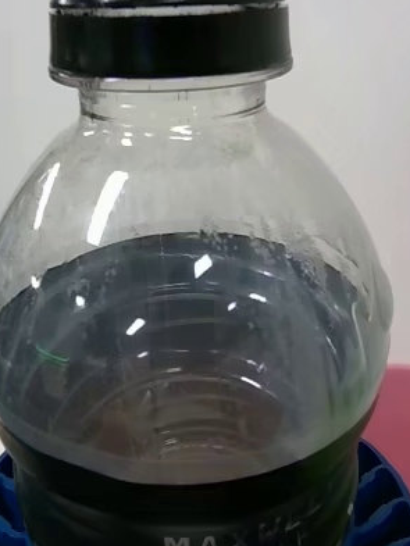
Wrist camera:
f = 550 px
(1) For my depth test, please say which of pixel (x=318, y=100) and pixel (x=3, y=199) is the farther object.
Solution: pixel (x=3, y=199)
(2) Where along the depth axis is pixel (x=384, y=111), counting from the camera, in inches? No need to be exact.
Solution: 16
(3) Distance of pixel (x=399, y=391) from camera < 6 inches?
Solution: nope
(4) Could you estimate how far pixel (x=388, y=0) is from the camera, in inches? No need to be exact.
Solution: 15
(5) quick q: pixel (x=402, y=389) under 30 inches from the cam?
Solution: yep
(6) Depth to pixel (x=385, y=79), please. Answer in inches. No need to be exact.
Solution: 15
